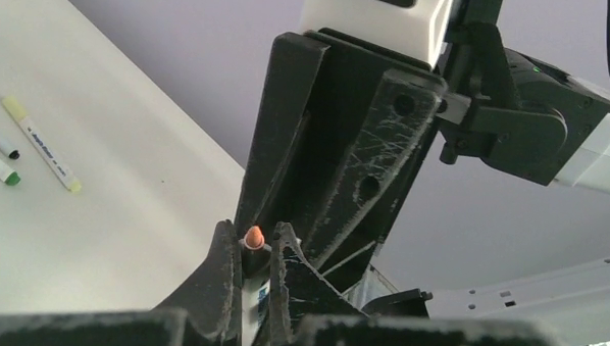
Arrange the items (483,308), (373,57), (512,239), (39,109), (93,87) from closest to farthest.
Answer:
(373,57) → (483,308) → (39,109) → (93,87) → (512,239)

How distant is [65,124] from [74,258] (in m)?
0.176

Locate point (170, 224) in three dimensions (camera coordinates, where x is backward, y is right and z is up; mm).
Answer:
(-474, -150, -57)

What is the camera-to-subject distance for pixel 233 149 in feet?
2.369

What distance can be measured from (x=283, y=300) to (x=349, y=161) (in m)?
0.091

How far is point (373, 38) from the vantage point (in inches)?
6.87

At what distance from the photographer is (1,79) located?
0.435 m

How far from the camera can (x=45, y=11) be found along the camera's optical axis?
0.578m

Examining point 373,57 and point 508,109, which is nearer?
point 373,57

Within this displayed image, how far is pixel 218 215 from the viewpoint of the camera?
0.544 meters

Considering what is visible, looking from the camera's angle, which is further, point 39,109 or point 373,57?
point 39,109

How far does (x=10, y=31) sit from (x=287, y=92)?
1.635 ft

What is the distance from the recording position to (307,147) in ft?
0.598

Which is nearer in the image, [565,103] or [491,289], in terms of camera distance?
[565,103]

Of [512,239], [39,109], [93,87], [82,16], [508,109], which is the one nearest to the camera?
[508,109]

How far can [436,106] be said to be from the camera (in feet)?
0.527

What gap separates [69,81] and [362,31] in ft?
1.524

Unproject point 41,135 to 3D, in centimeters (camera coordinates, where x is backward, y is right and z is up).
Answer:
(-41.9, -26.7, 3.8)

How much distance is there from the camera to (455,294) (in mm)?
411

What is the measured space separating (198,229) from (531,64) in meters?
0.367

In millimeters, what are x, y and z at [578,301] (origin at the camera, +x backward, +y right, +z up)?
(-360, 213, -101)

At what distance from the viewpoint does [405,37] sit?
0.171 m

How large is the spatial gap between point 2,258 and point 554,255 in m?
0.708
